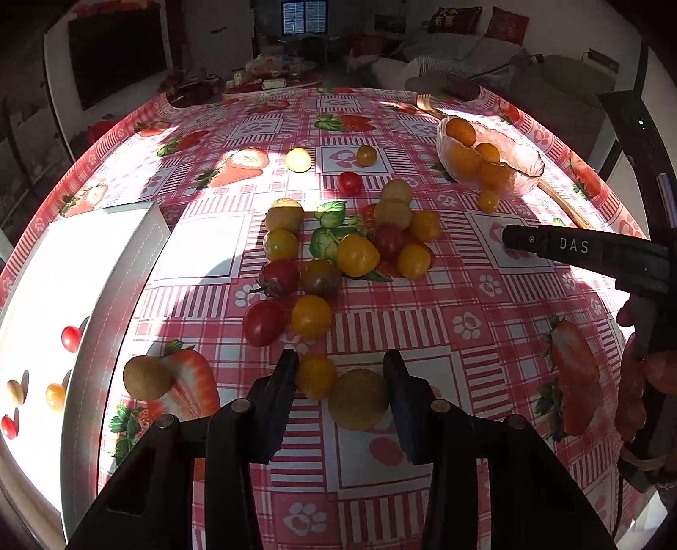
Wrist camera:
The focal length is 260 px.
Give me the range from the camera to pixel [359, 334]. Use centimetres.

13.6 centimetres, roughly.

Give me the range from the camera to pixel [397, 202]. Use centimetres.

16.9 centimetres, roughly.

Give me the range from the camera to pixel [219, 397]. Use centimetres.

11.3 centimetres, roughly.

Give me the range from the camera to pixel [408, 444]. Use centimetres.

6.7 centimetres, roughly.

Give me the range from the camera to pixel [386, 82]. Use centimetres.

149.2 centimetres, roughly.

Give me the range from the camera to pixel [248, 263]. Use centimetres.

16.3 centimetres, roughly.

